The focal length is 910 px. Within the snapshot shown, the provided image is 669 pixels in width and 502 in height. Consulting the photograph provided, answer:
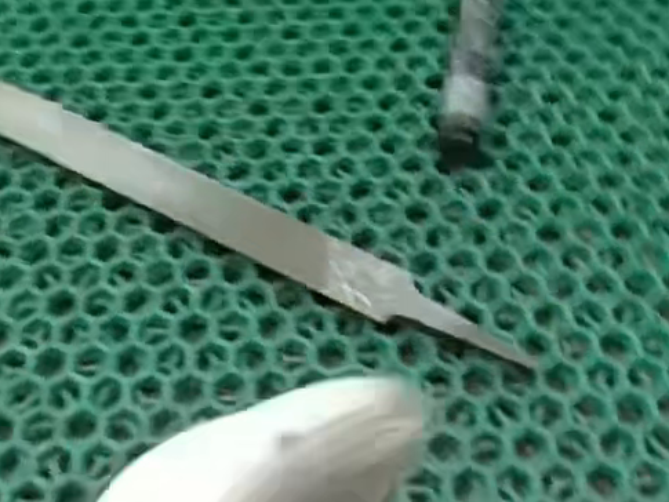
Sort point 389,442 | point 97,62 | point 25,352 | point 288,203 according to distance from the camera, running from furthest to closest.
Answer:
point 97,62 → point 288,203 → point 25,352 → point 389,442

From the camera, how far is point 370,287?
0.274 meters

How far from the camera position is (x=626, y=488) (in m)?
0.244

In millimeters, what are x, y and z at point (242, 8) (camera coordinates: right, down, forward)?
(-37, -98, 368)

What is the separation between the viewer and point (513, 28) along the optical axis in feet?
1.164

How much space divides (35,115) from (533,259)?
18.3 centimetres

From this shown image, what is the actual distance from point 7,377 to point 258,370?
7.4 centimetres

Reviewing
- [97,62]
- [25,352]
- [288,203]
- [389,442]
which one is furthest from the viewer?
[97,62]

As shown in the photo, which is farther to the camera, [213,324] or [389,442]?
[213,324]

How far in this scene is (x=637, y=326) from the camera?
10.76 inches

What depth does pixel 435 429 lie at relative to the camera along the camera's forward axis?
25.5 centimetres

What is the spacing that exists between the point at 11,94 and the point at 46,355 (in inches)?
4.50

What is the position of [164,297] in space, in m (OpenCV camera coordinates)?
(-0.053, 0.014, 0.283)

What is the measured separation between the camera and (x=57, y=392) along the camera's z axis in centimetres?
26.4

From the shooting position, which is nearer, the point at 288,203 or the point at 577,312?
the point at 577,312

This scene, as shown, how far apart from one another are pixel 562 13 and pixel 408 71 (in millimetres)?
70

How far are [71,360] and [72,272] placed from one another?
0.106ft

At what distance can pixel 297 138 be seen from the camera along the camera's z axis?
322 mm

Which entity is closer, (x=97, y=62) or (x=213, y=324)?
(x=213, y=324)

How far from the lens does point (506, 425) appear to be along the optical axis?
0.256m

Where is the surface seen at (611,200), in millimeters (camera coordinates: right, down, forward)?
(91, -17, 302)

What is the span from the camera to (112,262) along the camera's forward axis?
0.292 metres
